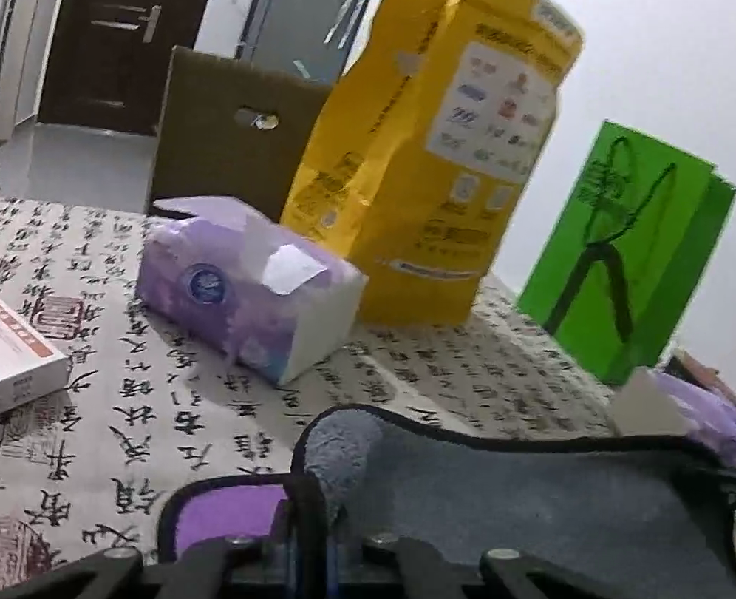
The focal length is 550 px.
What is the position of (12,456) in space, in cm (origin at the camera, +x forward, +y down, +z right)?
(21.0, 6.9, -16.4)

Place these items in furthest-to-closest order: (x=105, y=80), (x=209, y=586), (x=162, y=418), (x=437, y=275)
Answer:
(x=105, y=80) > (x=437, y=275) > (x=162, y=418) > (x=209, y=586)

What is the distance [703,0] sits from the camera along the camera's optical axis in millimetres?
885

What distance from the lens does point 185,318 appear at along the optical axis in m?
0.35

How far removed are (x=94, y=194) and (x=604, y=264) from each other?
2778 millimetres

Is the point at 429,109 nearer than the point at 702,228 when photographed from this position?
Yes

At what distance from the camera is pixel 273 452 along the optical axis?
286 mm

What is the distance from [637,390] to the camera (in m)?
0.46

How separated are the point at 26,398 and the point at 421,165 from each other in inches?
12.10

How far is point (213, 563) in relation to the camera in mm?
82

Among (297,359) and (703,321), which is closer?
(297,359)

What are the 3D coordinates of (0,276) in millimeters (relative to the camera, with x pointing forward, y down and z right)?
(342, -25, -268)

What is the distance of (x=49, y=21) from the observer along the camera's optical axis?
134.12 inches

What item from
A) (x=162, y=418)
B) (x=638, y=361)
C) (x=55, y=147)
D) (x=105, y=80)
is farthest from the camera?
(x=105, y=80)

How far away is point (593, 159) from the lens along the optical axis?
611 millimetres

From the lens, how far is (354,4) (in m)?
2.69

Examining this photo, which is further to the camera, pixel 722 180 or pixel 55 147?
pixel 55 147

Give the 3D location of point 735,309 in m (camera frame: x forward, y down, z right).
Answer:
(0.802, -0.007, 0.637)

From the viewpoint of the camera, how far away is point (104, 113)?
391.9cm

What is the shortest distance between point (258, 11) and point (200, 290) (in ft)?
9.08

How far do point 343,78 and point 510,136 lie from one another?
0.475ft

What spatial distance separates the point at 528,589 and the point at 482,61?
0.38 m

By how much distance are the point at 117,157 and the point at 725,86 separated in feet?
11.75
